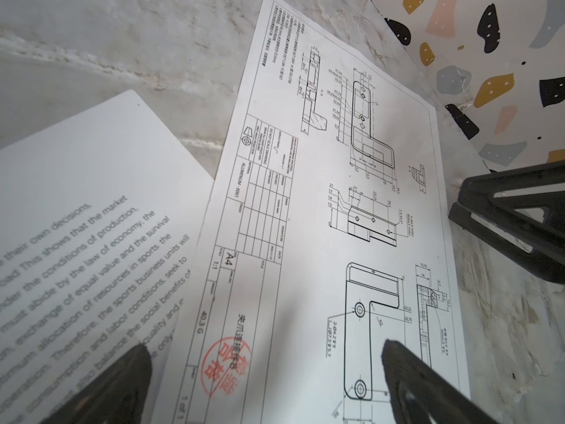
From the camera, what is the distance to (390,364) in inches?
3.50

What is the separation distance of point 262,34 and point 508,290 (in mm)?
307

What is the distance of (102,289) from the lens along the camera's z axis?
0.09 m

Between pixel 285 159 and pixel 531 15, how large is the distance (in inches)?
12.79

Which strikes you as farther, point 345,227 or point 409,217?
point 409,217

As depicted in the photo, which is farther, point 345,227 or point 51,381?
point 345,227

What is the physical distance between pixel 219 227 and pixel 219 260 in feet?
0.05

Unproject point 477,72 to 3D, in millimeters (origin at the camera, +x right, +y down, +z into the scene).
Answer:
(240, -161, 320)

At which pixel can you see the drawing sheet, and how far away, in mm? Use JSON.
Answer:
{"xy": [334, 184], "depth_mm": 172}

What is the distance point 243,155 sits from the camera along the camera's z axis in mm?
143

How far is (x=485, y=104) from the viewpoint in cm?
33.0

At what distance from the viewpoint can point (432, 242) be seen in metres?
0.21

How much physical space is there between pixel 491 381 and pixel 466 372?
1.16 inches

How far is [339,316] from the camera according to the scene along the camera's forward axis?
141 millimetres

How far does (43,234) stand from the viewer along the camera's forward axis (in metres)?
0.09

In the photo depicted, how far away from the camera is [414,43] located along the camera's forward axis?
0.34 meters

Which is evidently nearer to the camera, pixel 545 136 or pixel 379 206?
pixel 379 206

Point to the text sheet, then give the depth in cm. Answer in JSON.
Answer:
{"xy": [60, 220], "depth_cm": 9.1}

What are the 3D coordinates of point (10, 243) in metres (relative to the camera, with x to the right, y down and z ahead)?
(-0.104, 0.011, 0.082)
